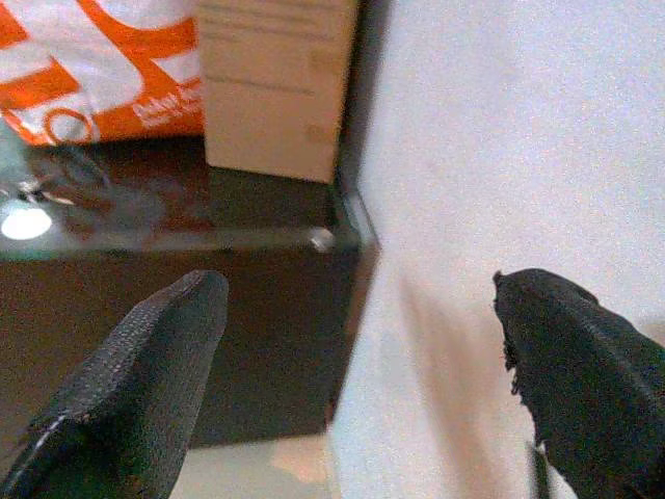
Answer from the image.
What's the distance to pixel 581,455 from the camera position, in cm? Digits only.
7.3
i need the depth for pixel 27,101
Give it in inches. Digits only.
19.2
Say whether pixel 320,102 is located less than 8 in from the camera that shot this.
No
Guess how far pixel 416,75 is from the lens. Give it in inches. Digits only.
13.8
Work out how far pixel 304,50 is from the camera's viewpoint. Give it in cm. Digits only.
42.0
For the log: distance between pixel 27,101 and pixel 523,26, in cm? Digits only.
53.2
